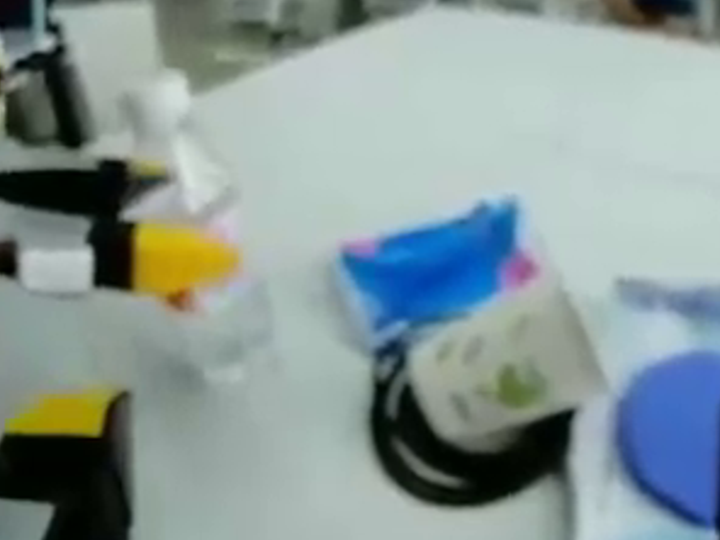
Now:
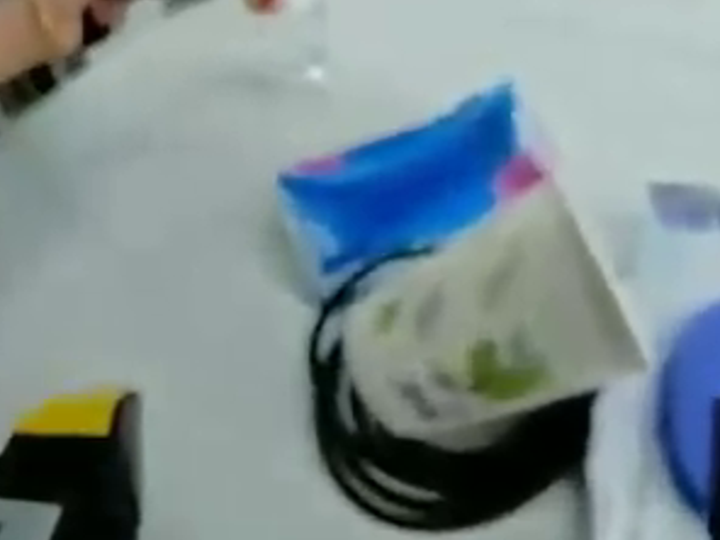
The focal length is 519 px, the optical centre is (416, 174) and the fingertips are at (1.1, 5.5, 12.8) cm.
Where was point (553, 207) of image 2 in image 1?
[553, 286]
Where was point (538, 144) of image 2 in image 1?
[534, 246]
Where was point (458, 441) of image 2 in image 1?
[484, 444]
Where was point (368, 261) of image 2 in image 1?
[410, 323]
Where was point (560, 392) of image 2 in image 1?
[553, 408]
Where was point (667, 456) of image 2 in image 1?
[624, 457]
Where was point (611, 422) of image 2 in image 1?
[585, 430]
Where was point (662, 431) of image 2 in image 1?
[620, 441]
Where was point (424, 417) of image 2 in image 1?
[465, 422]
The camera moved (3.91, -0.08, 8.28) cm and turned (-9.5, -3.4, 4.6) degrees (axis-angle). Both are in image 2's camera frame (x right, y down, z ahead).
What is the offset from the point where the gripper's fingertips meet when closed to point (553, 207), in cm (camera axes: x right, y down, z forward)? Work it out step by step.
Match in image 1: (553, 286)
Lens distortion: too large to triangulate
Depth ≈ 12.8 cm
Right of the camera = (x − centre x) × depth / focal length = (553 − 416) × 12.8 / 519 = 3.4 cm
Down from the camera = (y − centre y) × depth / focal length = (207 − 174) × 12.8 / 519 = 0.8 cm
From the fingertips = (right, down, depth) − fingertips = (3.4, 0.8, 12.8) − (1.1, 5.5, 12.8) = (2.3, -4.7, 0.0) cm
Would closing now pinch that exact spot? no
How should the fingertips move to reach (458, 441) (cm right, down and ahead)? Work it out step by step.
Match in image 1: (484, 444)
Lens distortion: too large to triangulate
Depth ≈ 15.8 cm
Right of the camera ≈ 1.4 cm
Down from the camera ≈ 9.0 cm
From the fingertips = (right, down, depth) − fingertips = (1.4, 9.0, 15.8) − (1.1, 5.5, 12.8) = (0.3, 3.5, 3.0) cm
Would closing now pinch that exact spot? no
